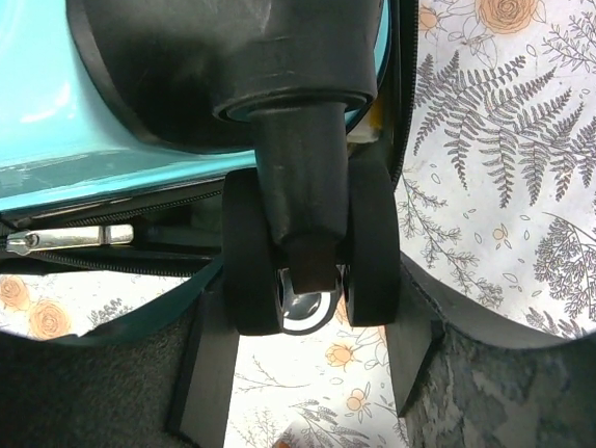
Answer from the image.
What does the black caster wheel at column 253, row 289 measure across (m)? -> 0.014m
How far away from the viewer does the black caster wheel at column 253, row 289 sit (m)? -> 0.112m
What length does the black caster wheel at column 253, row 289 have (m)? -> 0.048m
